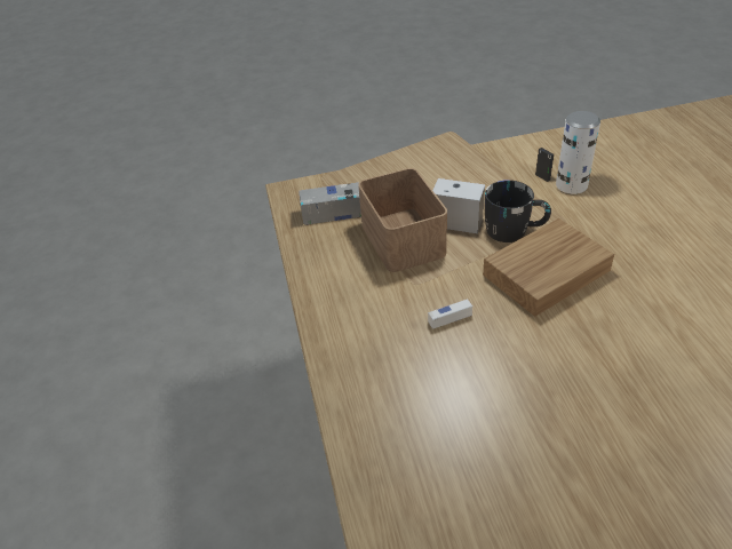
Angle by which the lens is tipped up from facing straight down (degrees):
47
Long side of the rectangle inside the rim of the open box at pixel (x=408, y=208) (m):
0.131
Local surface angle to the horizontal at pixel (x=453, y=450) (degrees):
0
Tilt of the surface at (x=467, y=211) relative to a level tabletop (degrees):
90
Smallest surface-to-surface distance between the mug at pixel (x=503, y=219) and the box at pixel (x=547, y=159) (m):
0.118
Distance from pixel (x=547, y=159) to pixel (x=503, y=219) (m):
0.194
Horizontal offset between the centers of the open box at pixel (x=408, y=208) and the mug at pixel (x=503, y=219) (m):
0.167
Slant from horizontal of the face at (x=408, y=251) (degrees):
90
